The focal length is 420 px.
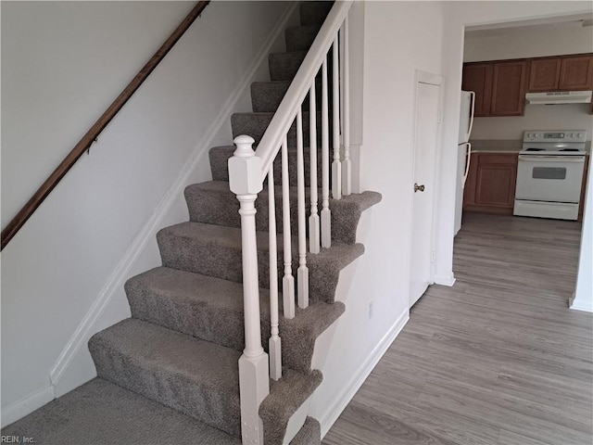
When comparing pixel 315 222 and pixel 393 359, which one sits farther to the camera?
pixel 393 359

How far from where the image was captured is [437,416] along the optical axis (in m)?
2.15

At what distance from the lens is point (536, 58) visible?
6.12 meters

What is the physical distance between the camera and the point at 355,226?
2037 millimetres

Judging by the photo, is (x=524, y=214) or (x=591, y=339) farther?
(x=524, y=214)

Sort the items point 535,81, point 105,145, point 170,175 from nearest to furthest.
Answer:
point 105,145 < point 170,175 < point 535,81

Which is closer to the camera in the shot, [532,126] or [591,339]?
[591,339]

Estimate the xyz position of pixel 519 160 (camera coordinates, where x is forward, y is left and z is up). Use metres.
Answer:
(6.12, -3.23, 0.89)

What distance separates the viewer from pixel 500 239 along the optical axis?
518cm

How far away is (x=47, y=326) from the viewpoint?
6.51 ft

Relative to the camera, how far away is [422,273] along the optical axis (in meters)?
3.64

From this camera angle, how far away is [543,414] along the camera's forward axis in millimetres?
2152

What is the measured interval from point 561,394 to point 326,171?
5.94 ft

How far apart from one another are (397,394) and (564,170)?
16.1 feet

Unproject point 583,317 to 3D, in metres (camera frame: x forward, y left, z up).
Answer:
(3.19, -2.16, -0.72)

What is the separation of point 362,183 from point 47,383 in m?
1.81

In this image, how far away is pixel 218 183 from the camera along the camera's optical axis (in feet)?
8.91

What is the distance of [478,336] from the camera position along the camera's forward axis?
2941mm

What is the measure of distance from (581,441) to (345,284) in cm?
132

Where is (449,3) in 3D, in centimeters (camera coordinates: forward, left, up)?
(340, -124, 177)

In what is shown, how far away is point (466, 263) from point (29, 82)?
4.02 meters

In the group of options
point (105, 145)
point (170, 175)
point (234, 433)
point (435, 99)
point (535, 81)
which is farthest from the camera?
point (535, 81)

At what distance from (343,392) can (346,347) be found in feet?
0.81
